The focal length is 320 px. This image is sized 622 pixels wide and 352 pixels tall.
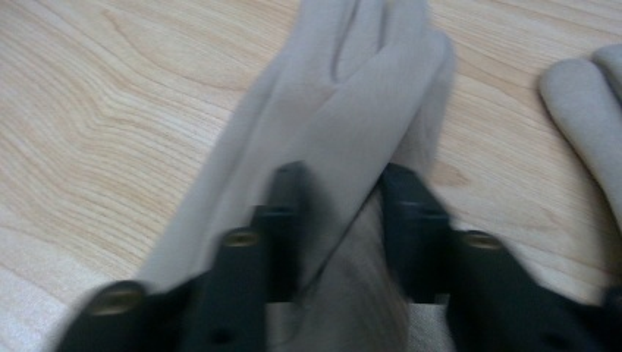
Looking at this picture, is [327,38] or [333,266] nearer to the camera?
[333,266]

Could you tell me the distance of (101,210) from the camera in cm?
11.5

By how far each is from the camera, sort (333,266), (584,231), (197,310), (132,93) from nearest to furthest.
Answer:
(197,310), (333,266), (584,231), (132,93)

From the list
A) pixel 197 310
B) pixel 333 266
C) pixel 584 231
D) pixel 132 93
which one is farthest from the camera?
pixel 132 93

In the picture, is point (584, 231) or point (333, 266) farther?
point (584, 231)

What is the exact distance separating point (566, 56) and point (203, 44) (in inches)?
6.84

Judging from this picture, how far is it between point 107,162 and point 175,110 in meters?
0.033

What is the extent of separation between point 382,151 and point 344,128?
13 mm

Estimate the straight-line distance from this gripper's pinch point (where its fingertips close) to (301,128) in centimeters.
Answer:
2.8

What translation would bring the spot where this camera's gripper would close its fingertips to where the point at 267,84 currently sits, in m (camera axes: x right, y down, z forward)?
(-0.024, -0.040, 0.004)

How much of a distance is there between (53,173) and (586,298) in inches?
7.46

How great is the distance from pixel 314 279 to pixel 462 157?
81 mm

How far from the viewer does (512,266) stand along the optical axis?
0.061 meters

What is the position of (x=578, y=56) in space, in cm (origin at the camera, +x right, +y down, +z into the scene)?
(12.8, -5.7, 15.1)

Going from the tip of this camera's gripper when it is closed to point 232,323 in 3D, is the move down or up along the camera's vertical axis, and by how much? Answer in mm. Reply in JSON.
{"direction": "down", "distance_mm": 16}

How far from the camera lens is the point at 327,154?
9.3 centimetres

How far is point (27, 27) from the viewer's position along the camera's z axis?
6.16 inches

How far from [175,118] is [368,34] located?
86 millimetres

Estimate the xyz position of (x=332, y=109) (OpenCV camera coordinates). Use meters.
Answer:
(0.007, -0.020, 0.098)

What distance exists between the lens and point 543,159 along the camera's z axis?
0.412ft

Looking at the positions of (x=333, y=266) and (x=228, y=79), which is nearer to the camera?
(x=333, y=266)

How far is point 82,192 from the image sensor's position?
0.118m

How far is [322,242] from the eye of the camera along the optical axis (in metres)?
0.085

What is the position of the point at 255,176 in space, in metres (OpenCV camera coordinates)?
(-0.016, 0.000, 0.093)

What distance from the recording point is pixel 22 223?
0.112 meters

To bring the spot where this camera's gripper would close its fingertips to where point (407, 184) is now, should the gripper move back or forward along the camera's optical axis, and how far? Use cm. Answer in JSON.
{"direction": "back", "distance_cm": 2.8}

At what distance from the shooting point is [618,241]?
0.364 feet
